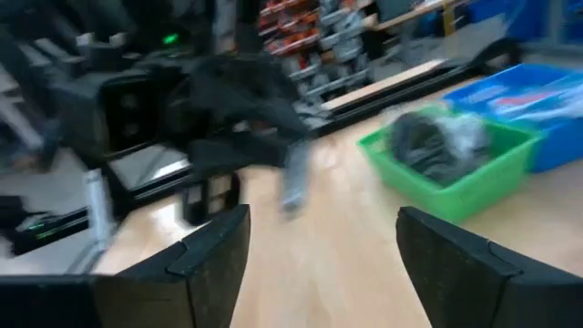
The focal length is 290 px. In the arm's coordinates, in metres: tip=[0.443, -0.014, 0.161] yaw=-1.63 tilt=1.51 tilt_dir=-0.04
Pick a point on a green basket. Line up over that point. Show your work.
Green basket: pixel (452, 201)
Where the gripper would land: below the image
Offset right in the image ≈ 0.095 m
Offset up in the image ≈ 0.129 m
Image right, in the arm's axes = (cos(yaw), sin(yaw)) = (cos(-1.63), sin(-1.63)) = (-0.059, -0.998)
Image up, in the arm's axes = (-sin(yaw), cos(yaw)) = (0.998, -0.059)
Move = offset right × image right + offset up × image up = 0.095 × (-0.059, -0.998) + 0.129 × (0.998, -0.059) = (0.123, -0.102) m
Target = tip + move = (0.443, -0.014) + (0.123, -0.102) = (0.566, -0.116) m
Length of the move = √(0.123² + (-0.102)²) = 0.160 m
Lined up already (within 0.02 m)? 0.160 ≥ 0.02, so no
